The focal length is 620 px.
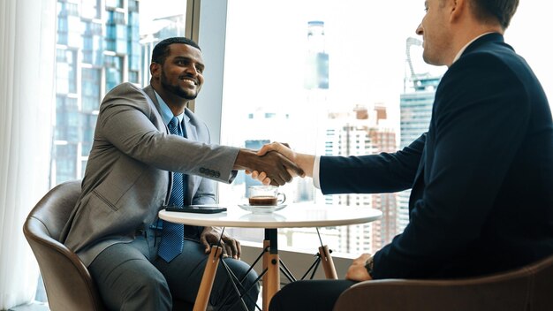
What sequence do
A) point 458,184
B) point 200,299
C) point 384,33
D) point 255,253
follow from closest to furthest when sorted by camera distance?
1. point 458,184
2. point 200,299
3. point 384,33
4. point 255,253

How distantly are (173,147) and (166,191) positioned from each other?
238 millimetres

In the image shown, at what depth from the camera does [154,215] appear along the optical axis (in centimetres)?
241

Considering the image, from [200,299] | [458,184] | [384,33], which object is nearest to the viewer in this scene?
[458,184]

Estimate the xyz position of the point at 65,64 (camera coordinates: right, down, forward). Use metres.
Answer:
(-1.32, -0.57, 3.87)

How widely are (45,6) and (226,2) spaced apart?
106 cm

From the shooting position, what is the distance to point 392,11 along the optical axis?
3033 mm

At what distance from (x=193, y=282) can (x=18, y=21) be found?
82.9 inches

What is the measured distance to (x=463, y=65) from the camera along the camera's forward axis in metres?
1.47

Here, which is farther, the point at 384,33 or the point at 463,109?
the point at 384,33

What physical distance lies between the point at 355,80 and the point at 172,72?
989mm

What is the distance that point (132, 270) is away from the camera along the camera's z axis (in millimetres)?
2113

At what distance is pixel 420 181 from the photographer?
1.66m

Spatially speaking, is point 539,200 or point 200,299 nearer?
point 539,200

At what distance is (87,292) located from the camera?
209 centimetres

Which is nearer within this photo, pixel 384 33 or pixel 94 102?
pixel 384 33

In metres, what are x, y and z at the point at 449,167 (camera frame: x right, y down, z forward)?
(0.39, 0.03, 1.38)

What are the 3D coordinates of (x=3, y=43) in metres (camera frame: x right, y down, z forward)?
(-1.58, -0.65, 3.59)

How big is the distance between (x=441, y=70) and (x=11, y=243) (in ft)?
8.46

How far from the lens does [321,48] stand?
3.30 metres

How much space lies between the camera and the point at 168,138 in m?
2.31

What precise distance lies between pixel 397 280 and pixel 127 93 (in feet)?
4.94

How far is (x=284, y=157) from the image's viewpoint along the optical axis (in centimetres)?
234
